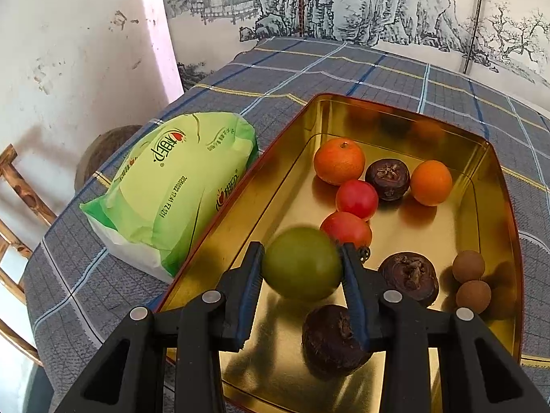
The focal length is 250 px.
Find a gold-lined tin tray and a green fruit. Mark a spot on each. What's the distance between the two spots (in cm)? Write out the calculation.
Gold-lined tin tray: pixel (268, 379), depth ≈ 10.9 cm
Green fruit: pixel (302, 265), depth ≈ 9.7 cm
Offset across the image ≈ 8.1 cm
Depth offset = 10.9 - 9.7 = 1.2 cm
Total distance = sqrt(offset across the image^2 + depth offset^2) = sqrt(8.1^2 + 1.2^2) = 8.2 cm
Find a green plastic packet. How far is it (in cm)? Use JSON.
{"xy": [176, 178], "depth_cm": 13.6}
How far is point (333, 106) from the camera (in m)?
0.227
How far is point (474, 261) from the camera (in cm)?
13.3
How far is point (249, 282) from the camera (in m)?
0.087
